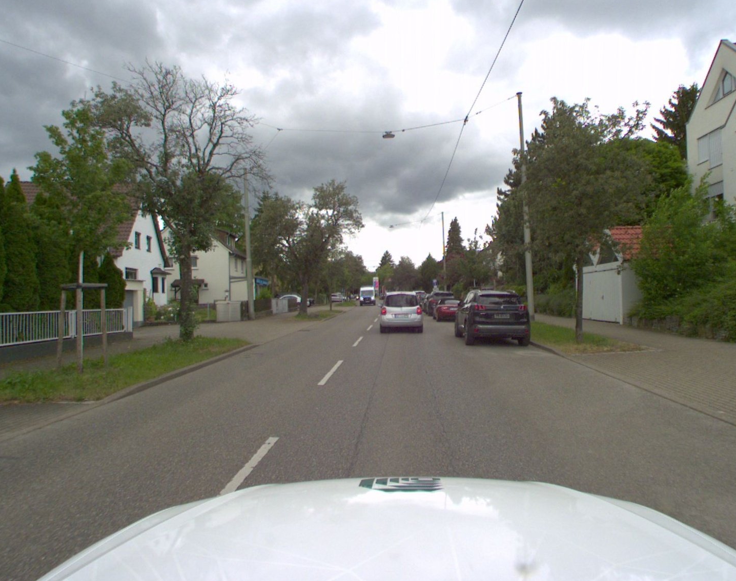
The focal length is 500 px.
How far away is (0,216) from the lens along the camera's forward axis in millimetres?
12541

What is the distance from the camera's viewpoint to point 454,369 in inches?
379

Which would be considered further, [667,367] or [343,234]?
[343,234]

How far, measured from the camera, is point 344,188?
3370 cm

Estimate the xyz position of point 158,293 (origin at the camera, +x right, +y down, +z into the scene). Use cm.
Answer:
(-1569, 24, 3838)

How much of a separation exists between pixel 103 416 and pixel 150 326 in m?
24.2

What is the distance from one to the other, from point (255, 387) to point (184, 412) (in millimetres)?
1682

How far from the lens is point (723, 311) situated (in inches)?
500

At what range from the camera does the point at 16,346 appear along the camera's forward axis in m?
12.4

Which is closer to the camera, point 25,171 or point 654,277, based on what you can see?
point 25,171

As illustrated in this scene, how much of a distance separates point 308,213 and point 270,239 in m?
2.80

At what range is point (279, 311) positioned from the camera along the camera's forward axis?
38.7 m

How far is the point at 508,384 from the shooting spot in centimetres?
815

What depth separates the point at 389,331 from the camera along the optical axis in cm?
1935

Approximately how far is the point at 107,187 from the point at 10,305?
473cm

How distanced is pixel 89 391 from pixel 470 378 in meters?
6.40

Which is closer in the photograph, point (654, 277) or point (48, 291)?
point (48, 291)

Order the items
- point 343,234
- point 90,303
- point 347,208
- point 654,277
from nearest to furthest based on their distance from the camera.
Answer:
1. point 90,303
2. point 654,277
3. point 343,234
4. point 347,208

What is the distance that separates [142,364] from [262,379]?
3.10 m

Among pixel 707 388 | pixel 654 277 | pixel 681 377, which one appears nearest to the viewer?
pixel 707 388

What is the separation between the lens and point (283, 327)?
80.1 feet

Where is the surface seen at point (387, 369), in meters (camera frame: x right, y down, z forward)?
(0.41, 1.54, 9.73)

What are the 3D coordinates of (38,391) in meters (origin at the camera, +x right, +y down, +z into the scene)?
(-5.36, 1.64, 8.44)
